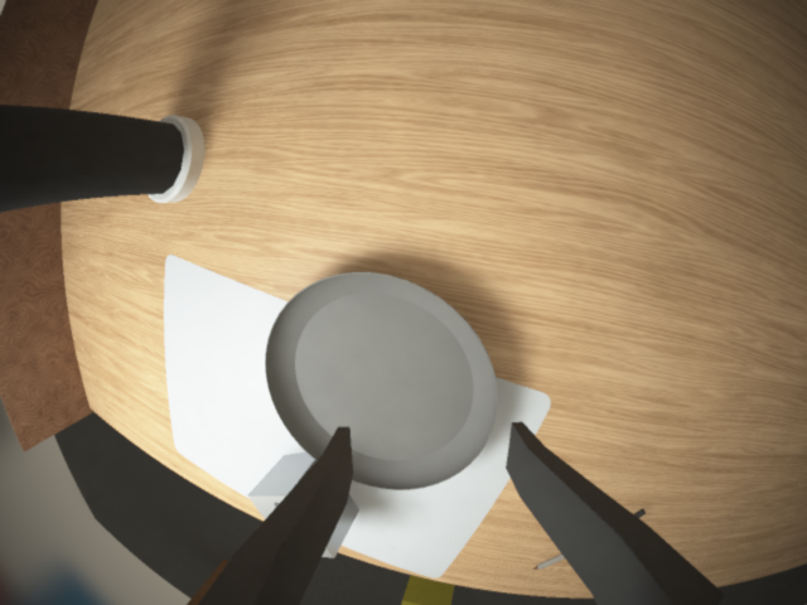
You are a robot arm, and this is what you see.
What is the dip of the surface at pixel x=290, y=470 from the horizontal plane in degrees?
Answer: 90
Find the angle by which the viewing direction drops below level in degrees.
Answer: 70
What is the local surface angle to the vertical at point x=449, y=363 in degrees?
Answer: 90
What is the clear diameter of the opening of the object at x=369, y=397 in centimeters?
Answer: 19.2
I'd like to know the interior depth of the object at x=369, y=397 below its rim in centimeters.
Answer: 2.1
